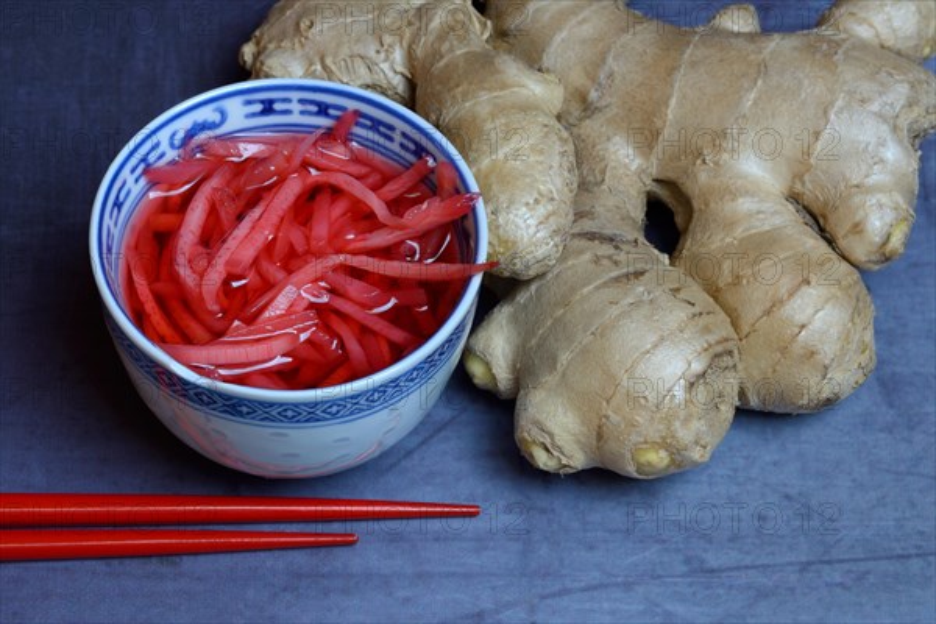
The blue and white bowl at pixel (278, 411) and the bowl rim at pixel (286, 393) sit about 0.9 centimetres from each other.
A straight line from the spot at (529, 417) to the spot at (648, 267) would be 5.0 centimetres long.
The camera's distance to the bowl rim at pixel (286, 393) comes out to 42.7 centimetres.
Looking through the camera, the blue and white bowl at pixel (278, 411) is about 43.4 centimetres away.
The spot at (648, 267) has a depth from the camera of 48.9 centimetres.
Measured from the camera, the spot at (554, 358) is 48.2 centimetres away.
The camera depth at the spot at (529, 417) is 48.3 centimetres.
